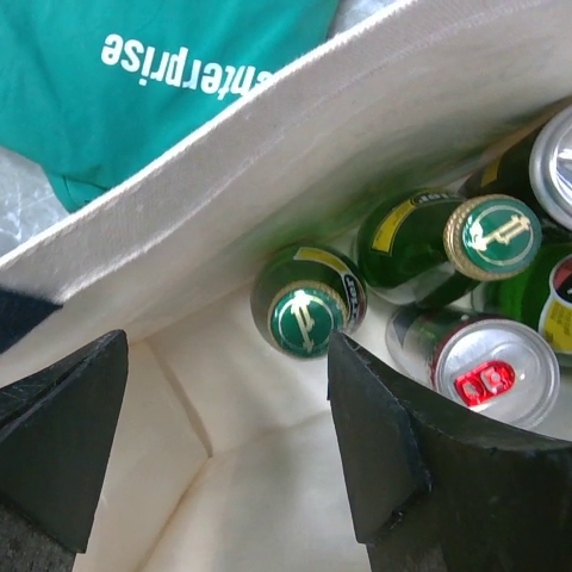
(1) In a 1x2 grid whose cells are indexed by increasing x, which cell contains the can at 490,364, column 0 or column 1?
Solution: column 1
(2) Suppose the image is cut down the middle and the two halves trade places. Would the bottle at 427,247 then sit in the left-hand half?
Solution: yes
